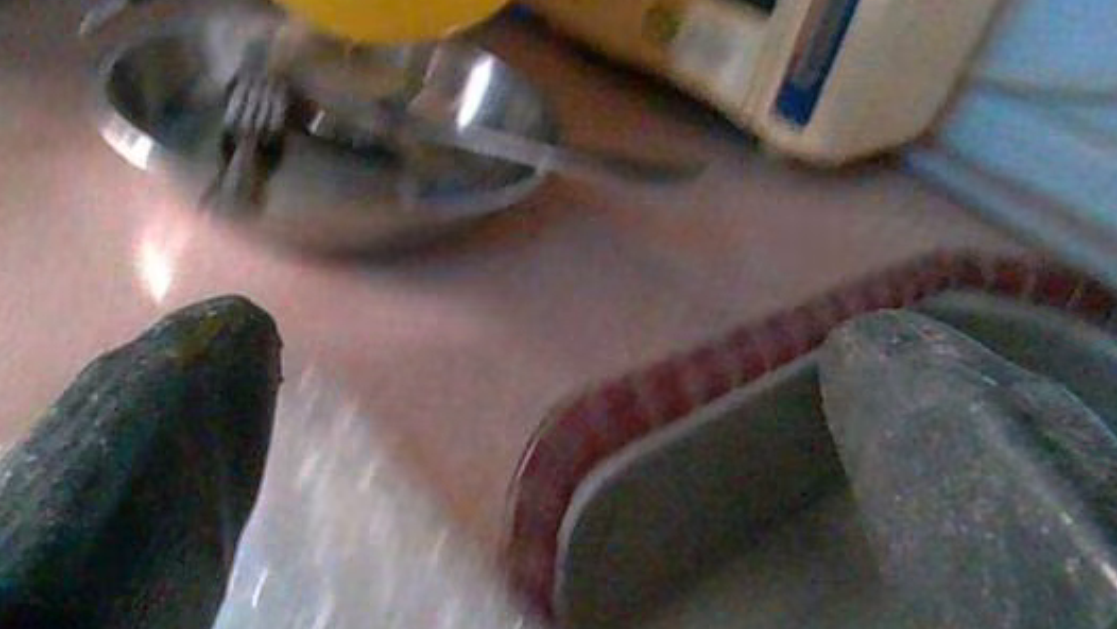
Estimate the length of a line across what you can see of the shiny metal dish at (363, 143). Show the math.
Real span ≈ 14.2 cm
Edges: (101, 100), (541, 173)
Span in the image = sqrt((541 - 101)^2 + (173 - 100)^2) = 446 px
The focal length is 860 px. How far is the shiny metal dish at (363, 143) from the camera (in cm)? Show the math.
Depth = focal length * real span / span in the image = 860 * 14.2 / 446 = 27.4 cm
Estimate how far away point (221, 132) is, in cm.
30.9
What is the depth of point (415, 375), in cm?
23.9
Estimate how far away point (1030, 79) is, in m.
0.423
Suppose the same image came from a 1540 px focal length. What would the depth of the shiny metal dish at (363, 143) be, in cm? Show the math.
Depth = focal length * real span / span in the image = 1540 * 14.2 / 446 = 49.0 cm
